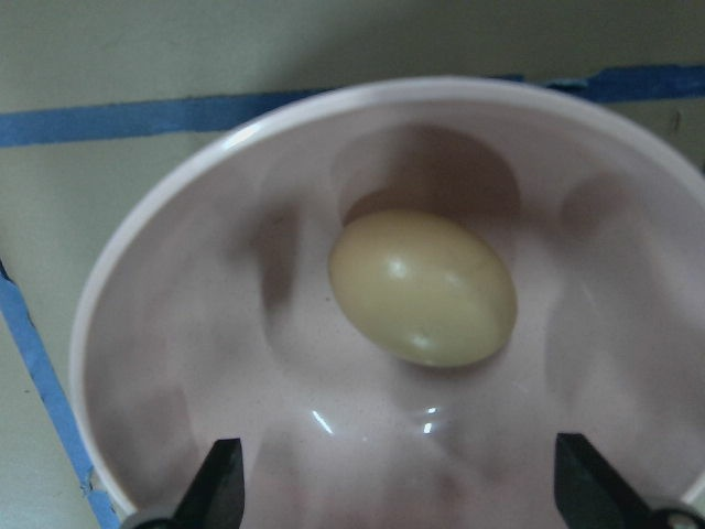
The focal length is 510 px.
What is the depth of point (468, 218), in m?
0.16
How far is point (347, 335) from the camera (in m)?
0.18
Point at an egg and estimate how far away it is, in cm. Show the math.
Location: (416, 281)
Edge pixels: (334, 243), (510, 331)
Size in the image = √((510 − 334)² + (331 − 243)²) = 197 px
True size ≈ 5.6 cm
Depth = focal length × true size ÷ size in the image = 510 × 5.6 ÷ 197 = 14.5 cm
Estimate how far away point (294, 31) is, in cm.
14.0
